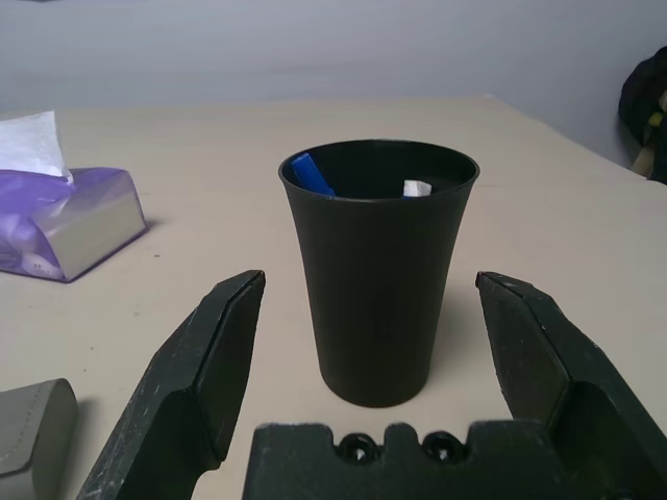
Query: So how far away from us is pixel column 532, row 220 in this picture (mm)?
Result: Approximately 384 millimeters.
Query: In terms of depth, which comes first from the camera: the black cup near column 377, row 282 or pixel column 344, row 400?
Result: The black cup near column 377, row 282.
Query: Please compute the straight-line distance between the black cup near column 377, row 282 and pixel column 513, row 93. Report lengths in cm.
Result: Approximately 148.0 centimeters.
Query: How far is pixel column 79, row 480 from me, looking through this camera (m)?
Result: Approximately 0.173 meters.
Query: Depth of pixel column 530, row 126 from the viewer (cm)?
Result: Approximately 71.9 centimeters.
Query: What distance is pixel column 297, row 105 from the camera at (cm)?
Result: Approximately 98.0 centimeters.
